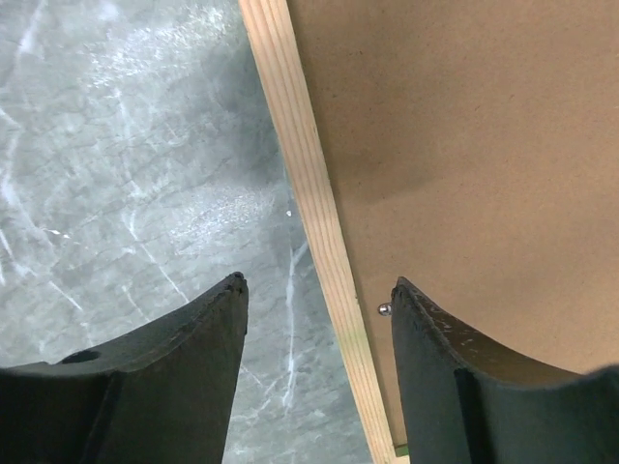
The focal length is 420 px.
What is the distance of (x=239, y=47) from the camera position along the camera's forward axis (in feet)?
0.516

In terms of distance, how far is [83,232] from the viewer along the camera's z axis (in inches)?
7.45

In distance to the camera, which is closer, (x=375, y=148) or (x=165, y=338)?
(x=165, y=338)

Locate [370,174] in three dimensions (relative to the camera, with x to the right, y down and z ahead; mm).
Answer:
(26, -24, 174)

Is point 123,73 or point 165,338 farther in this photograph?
point 123,73

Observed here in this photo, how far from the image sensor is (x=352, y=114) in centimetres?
16.2

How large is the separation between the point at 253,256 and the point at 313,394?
0.105 m

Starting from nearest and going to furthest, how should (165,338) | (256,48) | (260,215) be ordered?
(165,338) < (256,48) < (260,215)

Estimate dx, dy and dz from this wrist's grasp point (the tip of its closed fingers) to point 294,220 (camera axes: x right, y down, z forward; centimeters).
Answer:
(-1.1, -2.3, 4.4)

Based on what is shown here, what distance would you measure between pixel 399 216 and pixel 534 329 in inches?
4.56

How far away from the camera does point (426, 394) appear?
3.55 inches

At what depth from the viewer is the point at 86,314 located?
8.29 inches

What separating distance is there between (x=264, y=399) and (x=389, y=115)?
0.180 m

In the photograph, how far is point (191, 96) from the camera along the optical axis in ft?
0.540

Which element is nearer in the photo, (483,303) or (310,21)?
(310,21)

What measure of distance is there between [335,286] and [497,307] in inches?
3.71

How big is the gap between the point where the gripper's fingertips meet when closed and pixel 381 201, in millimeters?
52

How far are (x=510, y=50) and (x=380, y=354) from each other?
0.157 m

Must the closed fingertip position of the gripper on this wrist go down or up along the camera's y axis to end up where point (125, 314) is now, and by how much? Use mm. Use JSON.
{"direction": "down", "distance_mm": 23}

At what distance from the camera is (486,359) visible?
0.075 meters

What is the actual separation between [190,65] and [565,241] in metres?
0.191

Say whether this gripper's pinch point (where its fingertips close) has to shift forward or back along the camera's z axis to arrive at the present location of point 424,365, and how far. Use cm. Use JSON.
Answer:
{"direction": "back", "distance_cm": 5.8}

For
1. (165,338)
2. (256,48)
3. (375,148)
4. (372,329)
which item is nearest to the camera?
(165,338)

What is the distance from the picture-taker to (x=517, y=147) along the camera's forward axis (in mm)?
173

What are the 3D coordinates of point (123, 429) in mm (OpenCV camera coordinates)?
(-28, 30, 65)

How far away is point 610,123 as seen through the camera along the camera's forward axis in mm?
173

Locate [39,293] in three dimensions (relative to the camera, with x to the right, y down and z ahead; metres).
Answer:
(-0.126, 0.029, 0.203)
